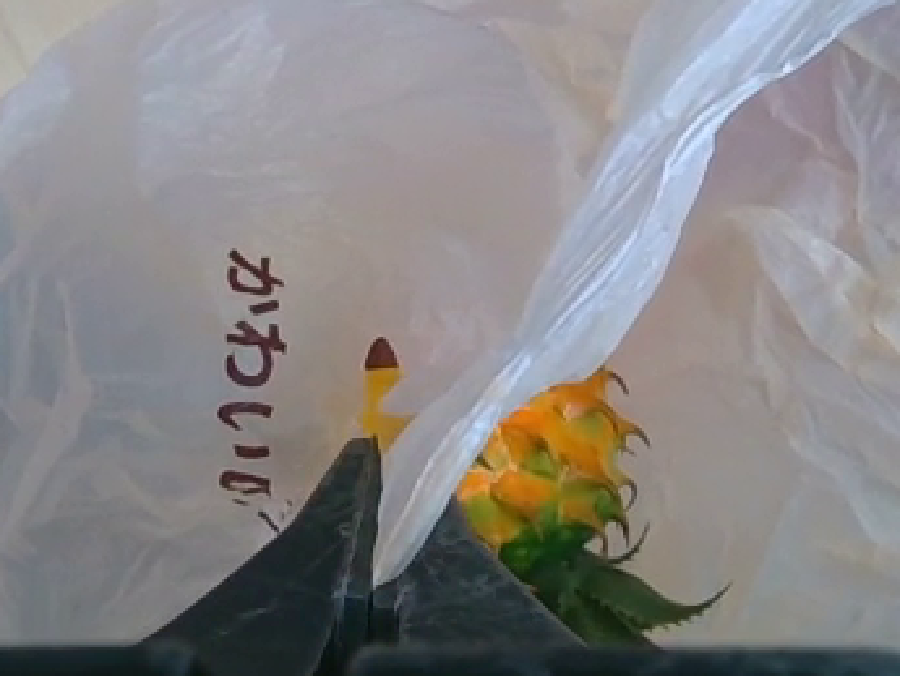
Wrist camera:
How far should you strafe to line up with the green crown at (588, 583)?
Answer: 4.8 cm right
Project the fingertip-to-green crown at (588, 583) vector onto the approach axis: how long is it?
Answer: 4.3 cm
